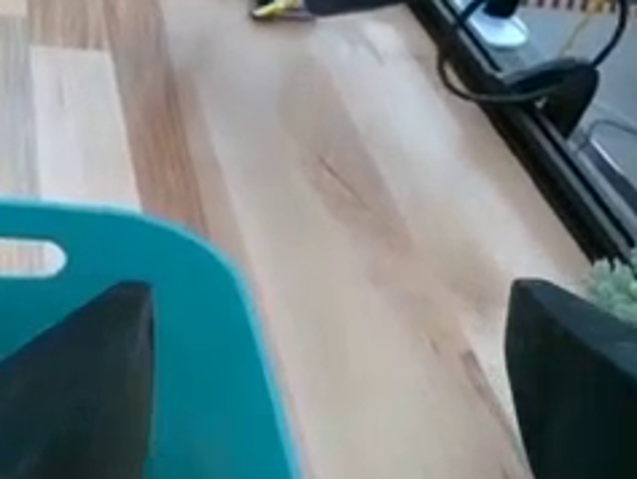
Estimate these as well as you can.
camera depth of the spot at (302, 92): 19.4 inches
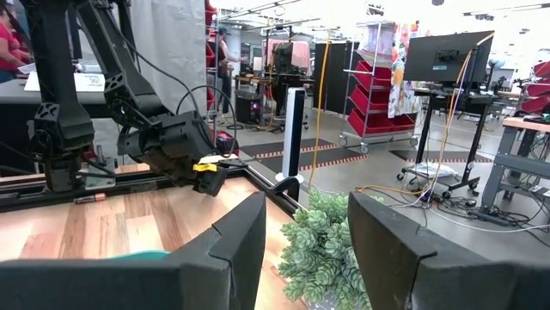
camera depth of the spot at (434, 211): 99.1 inches
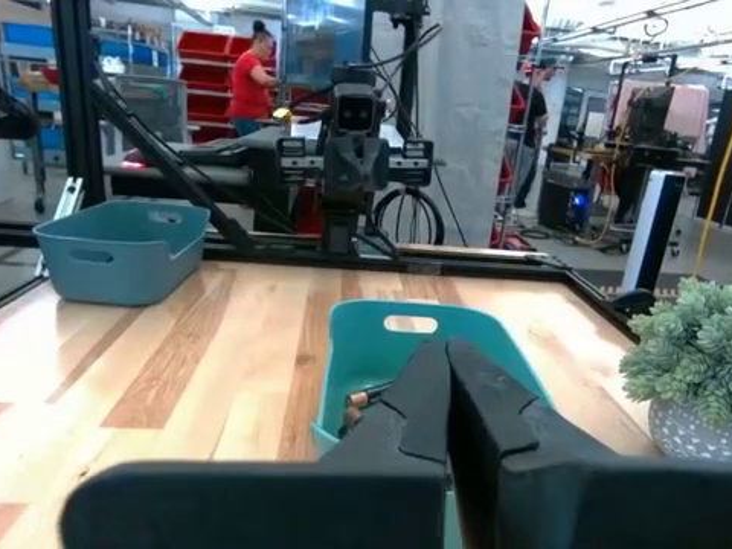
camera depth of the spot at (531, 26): 90.0 inches
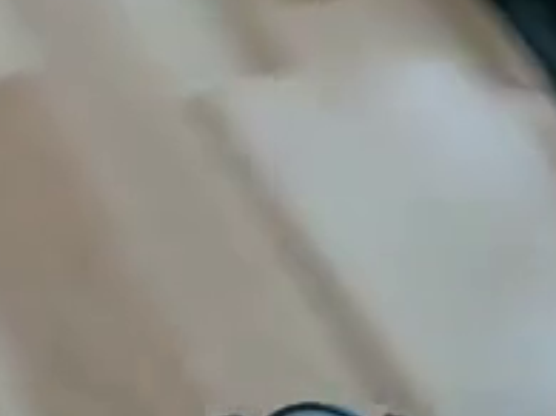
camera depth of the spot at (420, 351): 11.6 inches
